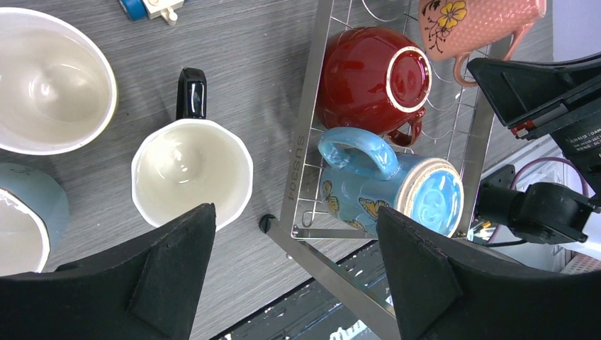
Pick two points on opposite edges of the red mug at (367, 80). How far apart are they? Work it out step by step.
Real size ≈ 9.8 cm
Edges: (322, 70), (427, 94)
Size in the image = √((427 - 322)² + (94 - 70)²) = 108 px
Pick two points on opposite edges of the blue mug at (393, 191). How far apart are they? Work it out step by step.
Real size ≈ 13.3 cm
Edges: (326, 166), (460, 216)
Size in the image = √((460 - 326)² + (216 - 166)²) = 143 px
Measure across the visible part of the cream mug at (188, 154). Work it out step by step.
Real size ≈ 7.7 cm
Edges: (152, 134), (251, 189)
Size in the image = √((251 - 152)² + (189 - 134)²) = 113 px
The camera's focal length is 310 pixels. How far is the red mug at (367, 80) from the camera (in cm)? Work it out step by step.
Distance = focal length · real size / size in the image = 310 · 9.8 / 108 = 28.1 cm
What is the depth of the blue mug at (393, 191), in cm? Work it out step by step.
Distance = focal length · real size / size in the image = 310 · 13.3 / 143 = 28.8 cm
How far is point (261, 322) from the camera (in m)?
0.386
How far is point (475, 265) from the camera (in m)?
0.073
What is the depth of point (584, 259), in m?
0.740
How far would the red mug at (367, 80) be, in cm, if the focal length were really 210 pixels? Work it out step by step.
Distance = focal length · real size / size in the image = 210 · 9.8 / 108 = 19.1 cm
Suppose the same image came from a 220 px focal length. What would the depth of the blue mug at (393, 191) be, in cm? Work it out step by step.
Distance = focal length · real size / size in the image = 220 · 13.3 / 143 = 20.5 cm
